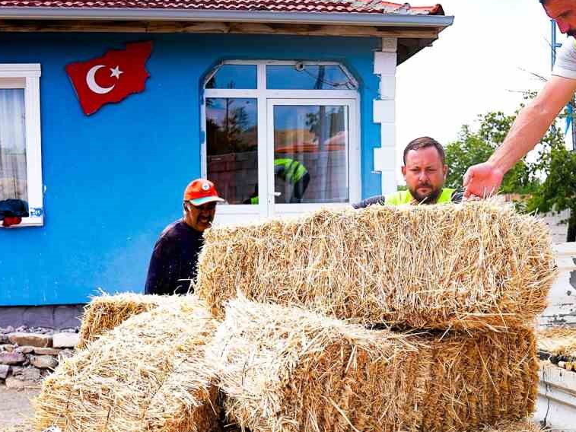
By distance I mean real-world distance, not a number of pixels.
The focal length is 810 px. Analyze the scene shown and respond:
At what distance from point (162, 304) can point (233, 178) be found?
500 centimetres

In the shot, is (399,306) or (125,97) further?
(125,97)

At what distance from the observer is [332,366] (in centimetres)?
279

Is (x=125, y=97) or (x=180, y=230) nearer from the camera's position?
(x=180, y=230)

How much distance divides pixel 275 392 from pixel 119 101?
7.30 m

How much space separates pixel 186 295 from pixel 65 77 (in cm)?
538

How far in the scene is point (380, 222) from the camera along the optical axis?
10.2 ft

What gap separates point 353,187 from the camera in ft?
32.1

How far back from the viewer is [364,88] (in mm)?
9706

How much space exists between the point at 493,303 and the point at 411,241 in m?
0.39

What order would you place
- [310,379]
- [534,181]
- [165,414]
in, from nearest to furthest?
[310,379] → [165,414] → [534,181]

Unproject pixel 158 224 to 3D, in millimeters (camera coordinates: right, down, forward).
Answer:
(-1495, 112, 9727)

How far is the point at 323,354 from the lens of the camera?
9.11 feet

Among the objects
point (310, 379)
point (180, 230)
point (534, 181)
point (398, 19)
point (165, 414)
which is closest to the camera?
point (310, 379)

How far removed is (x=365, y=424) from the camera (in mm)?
2881

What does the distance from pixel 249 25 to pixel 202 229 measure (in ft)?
13.2

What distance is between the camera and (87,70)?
9620mm

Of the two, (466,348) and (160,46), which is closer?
(466,348)

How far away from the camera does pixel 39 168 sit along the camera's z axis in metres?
9.63

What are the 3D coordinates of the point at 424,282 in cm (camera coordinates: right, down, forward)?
(51, 25, 297)

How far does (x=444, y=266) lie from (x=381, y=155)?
6.73m

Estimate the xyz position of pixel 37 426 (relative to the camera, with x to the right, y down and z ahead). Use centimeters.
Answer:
(-131, 112, 441)

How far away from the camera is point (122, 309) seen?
17.1ft
